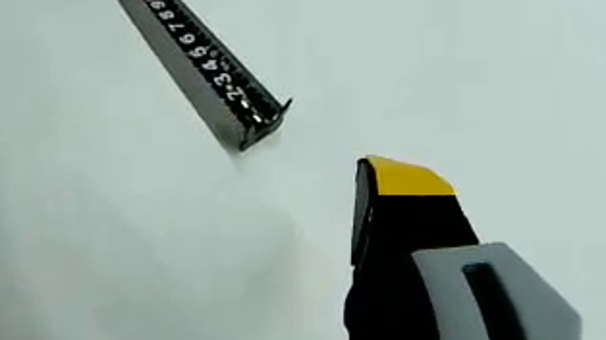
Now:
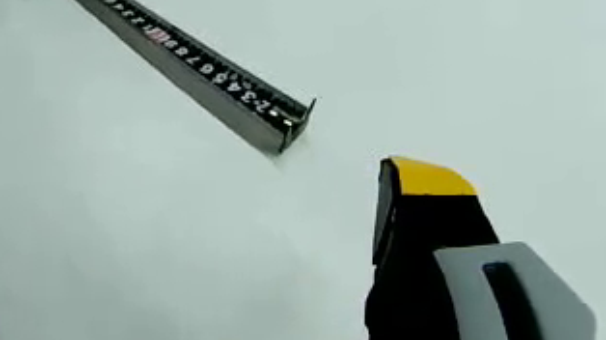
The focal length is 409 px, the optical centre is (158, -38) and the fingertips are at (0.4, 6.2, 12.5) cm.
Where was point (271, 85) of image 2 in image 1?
[249, 72]
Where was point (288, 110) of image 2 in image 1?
[260, 105]
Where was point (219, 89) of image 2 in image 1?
[192, 65]
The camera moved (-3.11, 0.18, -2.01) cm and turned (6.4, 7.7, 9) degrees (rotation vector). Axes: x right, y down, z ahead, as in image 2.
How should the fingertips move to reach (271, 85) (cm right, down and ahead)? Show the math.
Same point in image 1: (249, 72)
Lens distortion: small
Corrected for the turn = (249, 72) rotated by (-6.4, -7.7, -9) degrees = (215, 108)
Disparity in x = 215 − 271 = -56 px
Pixels from centre = 215 − 158 = 57 px
Depth = (focal length × move right − pixels from centre × move ahead) ÷ disparity = (409 × (-3.11) − 57 × (-2.01)) ÷ (-56) = (-1271.99 − (-114.57)) ÷ (-56) = -1157.42 ÷ (-56) = 20.7 cm
Right of the camera ≈ 6.1 cm
Down from the camera ≈ 6.6 cm
Offset = (right, down, depth) − fingertips = (6.1, 6.6, 20.7) − (0.4, 6.2, 12.5) = (5.7, 0.4, 8.2) cm
Between the fingers? no
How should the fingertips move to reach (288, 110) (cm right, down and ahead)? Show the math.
Same point in image 1: (260, 105)
Lens distortion: large, but it has little effect on this depth
Corrected for the turn = (260, 105) rotated by (-6.4, -7.7, -9) degrees = (231, 139)
Disparity in x = 231 − 288 = -57 px
Pixels from centre = 231 − 158 = 73 px
Depth = (focal length × move right − pixels from centre × move ahead) ÷ disparity = (409 × (-3.11) − 73 × (-2.01)) ÷ (-57) = (-1271.99 − (-146.73)) ÷ (-57) = -1125.26 ÷ (-57) = 19.7 cm
Right of the camera ≈ 6.8 cm
Down from the camera ≈ 7.8 cm
Offset = (right, down, depth) − fingertips = (6.8, 7.8, 19.7) − (0.4, 6.2, 12.5) = (6.4, 1.6, 7.2) cm
Between the fingers? no
